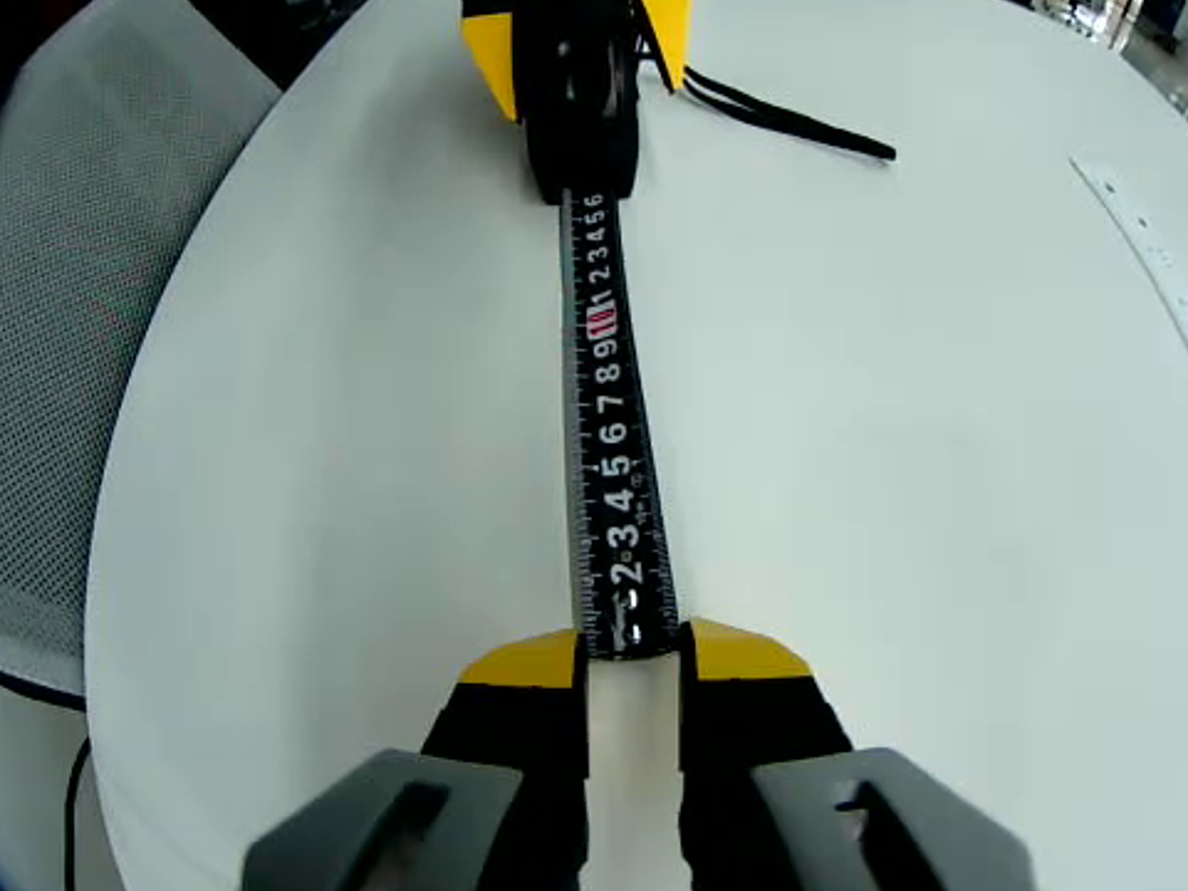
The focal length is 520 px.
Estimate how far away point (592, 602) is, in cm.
11.8
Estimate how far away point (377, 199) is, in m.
0.218
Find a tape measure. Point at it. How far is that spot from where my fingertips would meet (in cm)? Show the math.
Where the fingertips would meet: at (655, 622), depth ≈ 12.5 cm
Tape measure: at (627, 615), depth ≈ 11.6 cm
Forward = object depth - fingertip depth = 11.6 - 12.5 = -0.9 cm
Right of the fingertips ≈ -0.7 cm
Down from the fingertips ≈ -0.7 cm
Total distance = √(forward² + right² + down²) = √((-0.9)² + (-0.7)² + (-0.7)²) = 1.3 cm
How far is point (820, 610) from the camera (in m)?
0.133
